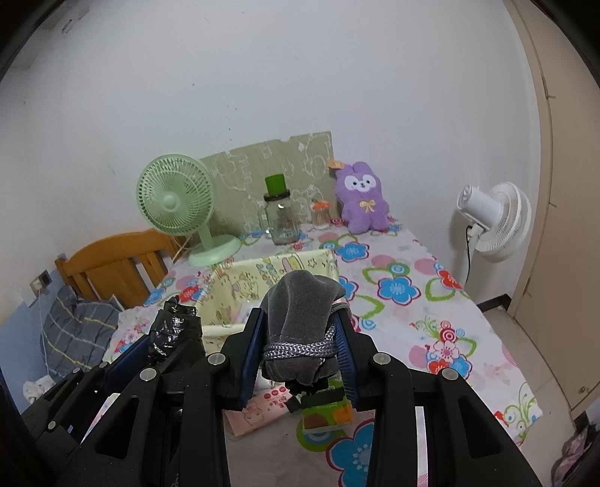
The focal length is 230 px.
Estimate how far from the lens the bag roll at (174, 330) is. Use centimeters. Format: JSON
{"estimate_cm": 13.3}
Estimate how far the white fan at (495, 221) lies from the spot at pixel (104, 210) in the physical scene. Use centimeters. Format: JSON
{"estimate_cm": 146.7}
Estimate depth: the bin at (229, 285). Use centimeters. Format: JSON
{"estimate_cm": 39.3}
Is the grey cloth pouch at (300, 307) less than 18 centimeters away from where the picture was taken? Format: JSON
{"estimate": true}
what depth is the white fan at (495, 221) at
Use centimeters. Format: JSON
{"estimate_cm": 54.6}
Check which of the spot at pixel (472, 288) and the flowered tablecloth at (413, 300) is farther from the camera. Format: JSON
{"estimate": "spot at pixel (472, 288)"}
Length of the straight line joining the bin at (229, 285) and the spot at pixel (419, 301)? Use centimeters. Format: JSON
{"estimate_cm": 33.3}
